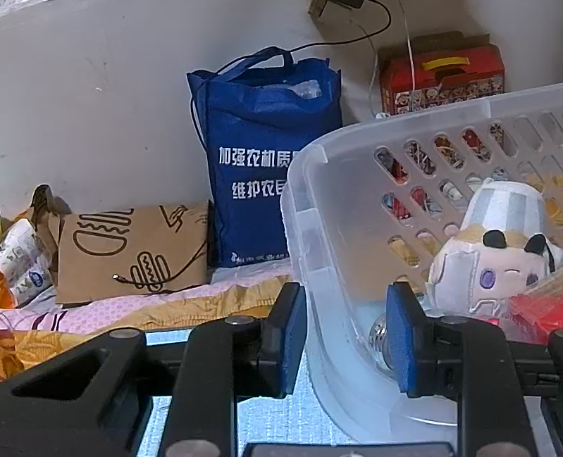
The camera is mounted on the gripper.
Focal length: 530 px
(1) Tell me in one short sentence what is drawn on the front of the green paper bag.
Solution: The paper bag is brown, not green, and it has a burger and a hot dog drawn on it.
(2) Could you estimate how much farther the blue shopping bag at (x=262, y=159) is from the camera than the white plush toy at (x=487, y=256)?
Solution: 634 millimeters
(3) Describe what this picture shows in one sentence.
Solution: A black gripper reaches toward a translucent plastic basket holding a plush toy, with bags and a red box near the wall behind it.
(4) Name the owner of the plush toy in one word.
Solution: Unknown
